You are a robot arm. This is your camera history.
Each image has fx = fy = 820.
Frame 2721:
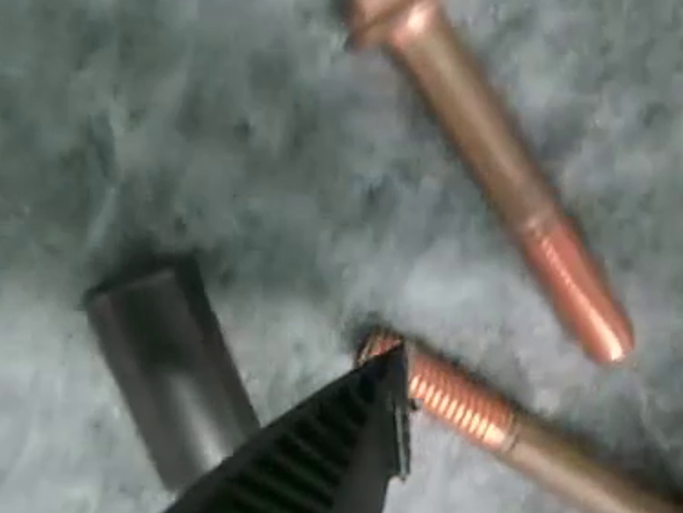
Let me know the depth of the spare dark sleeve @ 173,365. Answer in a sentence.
The camera is 5.1 in from the spare dark sleeve @ 173,365.
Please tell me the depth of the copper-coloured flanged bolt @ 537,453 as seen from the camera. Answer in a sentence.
It's about 5.5 in away.
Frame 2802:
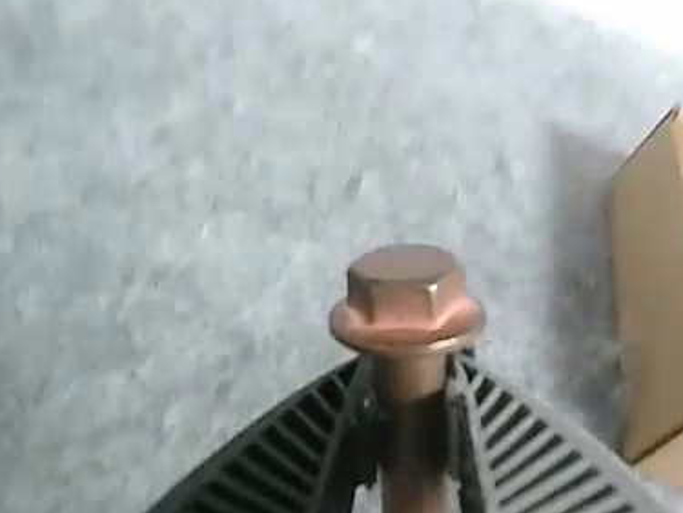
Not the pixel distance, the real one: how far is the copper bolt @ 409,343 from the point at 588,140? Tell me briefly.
Best guess: 11.9 in.
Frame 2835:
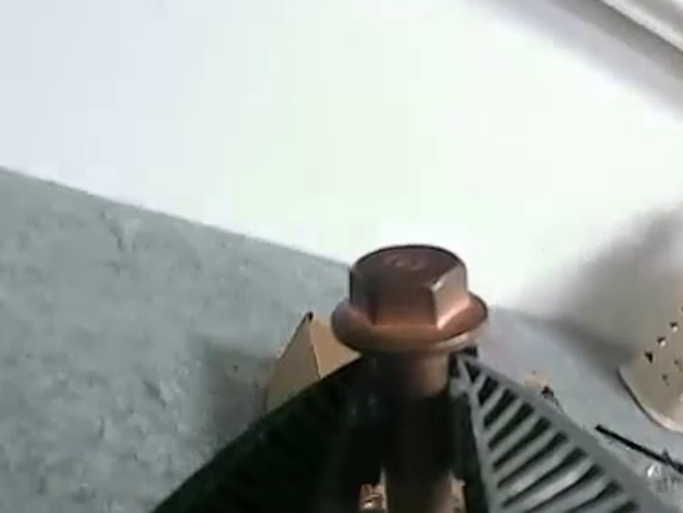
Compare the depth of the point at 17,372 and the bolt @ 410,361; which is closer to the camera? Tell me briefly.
Looks like the bolt @ 410,361.
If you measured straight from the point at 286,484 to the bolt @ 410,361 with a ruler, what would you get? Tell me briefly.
Looks like 0.9 in.
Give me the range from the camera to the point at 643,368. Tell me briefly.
Close to 25.4 in.
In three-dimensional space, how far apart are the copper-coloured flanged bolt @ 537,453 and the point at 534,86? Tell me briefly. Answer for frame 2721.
Around 2.5 in, point to point.
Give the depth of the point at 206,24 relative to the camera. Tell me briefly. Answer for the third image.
Roughly 18.0 in from the viewpoint.
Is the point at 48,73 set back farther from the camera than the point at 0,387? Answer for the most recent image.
yes
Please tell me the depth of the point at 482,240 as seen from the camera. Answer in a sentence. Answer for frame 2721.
The camera is 5.4 in from the point at 482,240.
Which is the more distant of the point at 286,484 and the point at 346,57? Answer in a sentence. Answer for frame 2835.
The point at 346,57 is more distant.
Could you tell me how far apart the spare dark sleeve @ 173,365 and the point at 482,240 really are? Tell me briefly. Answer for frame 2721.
Estimated: 2.1 in.
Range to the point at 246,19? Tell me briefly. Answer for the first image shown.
Depth: 5.2 in.
